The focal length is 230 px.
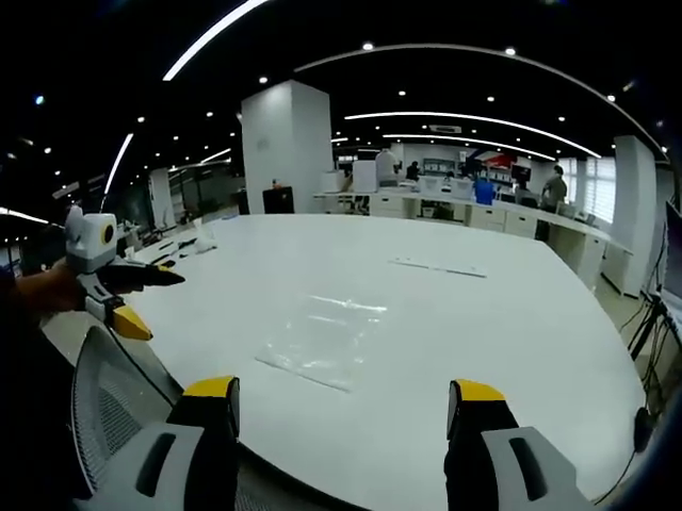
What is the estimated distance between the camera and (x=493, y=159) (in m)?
4.67

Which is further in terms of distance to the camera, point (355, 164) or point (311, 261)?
point (355, 164)

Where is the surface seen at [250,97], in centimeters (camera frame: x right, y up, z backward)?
(-128.4, 247.1, -226.7)

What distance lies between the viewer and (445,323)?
15.11 inches

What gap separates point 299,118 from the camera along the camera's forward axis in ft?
7.69

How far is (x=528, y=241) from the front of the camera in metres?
0.85

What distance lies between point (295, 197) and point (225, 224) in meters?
1.40

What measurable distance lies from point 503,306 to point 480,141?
6491 millimetres

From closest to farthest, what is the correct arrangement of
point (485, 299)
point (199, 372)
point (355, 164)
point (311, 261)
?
point (199, 372), point (485, 299), point (311, 261), point (355, 164)

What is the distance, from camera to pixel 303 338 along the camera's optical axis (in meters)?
0.37

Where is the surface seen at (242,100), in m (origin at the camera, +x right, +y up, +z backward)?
(-1.488, 2.569, -2.388)

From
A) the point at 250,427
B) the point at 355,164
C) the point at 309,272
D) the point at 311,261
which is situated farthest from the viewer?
the point at 355,164

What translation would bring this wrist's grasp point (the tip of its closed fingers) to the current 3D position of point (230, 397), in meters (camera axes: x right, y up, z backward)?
(-0.057, 0.004, 0.054)

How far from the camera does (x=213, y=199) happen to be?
15.341ft

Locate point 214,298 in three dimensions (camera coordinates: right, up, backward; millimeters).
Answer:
(-318, -67, -498)

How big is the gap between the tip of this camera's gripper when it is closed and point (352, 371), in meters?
0.20

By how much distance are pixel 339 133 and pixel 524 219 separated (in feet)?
16.46

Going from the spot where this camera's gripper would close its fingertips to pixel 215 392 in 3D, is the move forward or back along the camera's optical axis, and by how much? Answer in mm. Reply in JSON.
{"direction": "back", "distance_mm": 55}

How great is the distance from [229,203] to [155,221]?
1923 millimetres

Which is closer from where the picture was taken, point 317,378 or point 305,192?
point 317,378

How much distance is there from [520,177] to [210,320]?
531.3 centimetres

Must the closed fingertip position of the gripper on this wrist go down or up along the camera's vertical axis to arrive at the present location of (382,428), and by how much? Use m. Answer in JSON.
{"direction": "down", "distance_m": 0.127}

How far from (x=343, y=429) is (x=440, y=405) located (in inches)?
4.95

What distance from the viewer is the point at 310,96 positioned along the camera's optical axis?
2.37m

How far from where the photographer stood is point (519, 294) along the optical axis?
1.444ft

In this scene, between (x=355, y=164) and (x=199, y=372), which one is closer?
(x=199, y=372)

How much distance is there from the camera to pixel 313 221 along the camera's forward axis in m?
1.21
